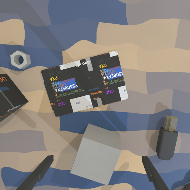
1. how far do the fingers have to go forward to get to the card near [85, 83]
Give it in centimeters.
1.9 cm.
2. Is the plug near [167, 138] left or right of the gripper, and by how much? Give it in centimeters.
Something like 7.4 cm to the right.
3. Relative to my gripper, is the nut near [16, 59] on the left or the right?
Left.
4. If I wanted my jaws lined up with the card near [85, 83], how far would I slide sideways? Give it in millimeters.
Maybe 14 mm to the left.
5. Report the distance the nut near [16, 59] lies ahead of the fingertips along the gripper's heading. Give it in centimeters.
1.7 cm along the approach axis.
